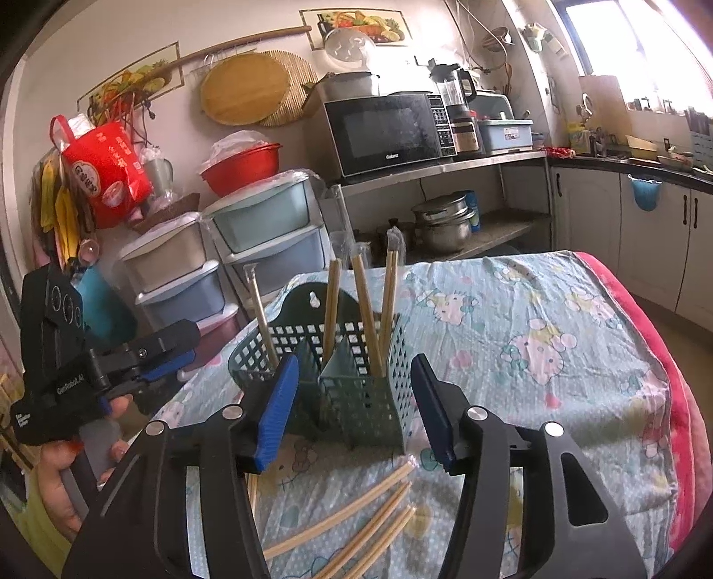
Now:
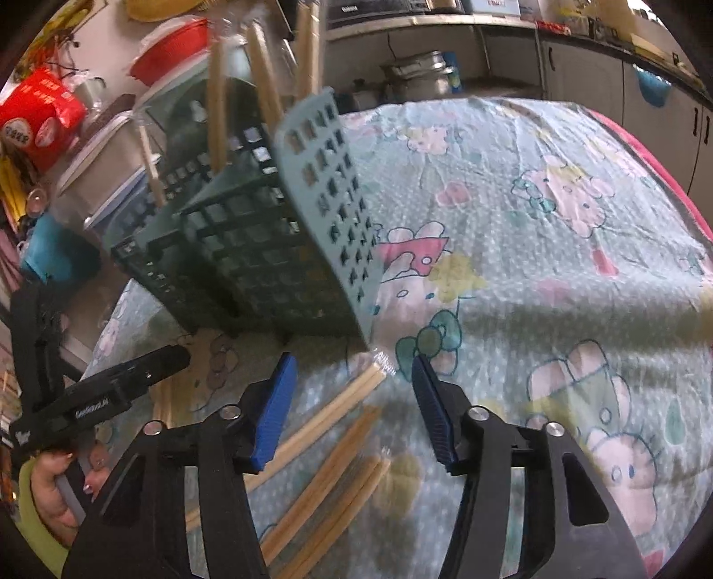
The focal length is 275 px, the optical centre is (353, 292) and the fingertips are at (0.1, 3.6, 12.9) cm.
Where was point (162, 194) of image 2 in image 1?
[270, 337]
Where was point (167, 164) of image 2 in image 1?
[278, 319]
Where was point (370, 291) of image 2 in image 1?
[408, 423]
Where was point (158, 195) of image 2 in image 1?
[267, 337]
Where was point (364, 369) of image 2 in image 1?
[402, 464]
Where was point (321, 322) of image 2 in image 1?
[378, 439]
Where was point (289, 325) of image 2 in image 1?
[359, 439]
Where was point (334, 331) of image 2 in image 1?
[385, 444]
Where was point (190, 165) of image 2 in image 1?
[298, 328]
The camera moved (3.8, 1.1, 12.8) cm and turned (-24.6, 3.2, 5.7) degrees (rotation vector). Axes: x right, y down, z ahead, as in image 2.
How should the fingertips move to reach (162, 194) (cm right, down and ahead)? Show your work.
Same point in image 1: (270, 337)
Lens distortion: too large to triangulate
Estimated depth: about 16.9 cm
Right of the camera: about -15.2 cm
Down from the camera: about -7.9 cm
From the fingertips = (right, down, depth) - fingertips = (-15.2, -7.9, 16.9) - (0.1, 3.6, 12.9) = (-15.3, -11.5, 4.0) cm
Between the fingers? no
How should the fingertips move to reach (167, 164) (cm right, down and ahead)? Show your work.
Same point in image 1: (278, 319)
Lens distortion: too large to triangulate
Estimated depth: about 15.6 cm
Right of the camera: about -14.2 cm
Down from the camera: about -9.8 cm
From the fingertips = (right, down, depth) - fingertips = (-14.2, -9.8, 15.6) - (0.1, 3.6, 12.9) = (-14.3, -13.4, 2.7) cm
Between the fingers? no
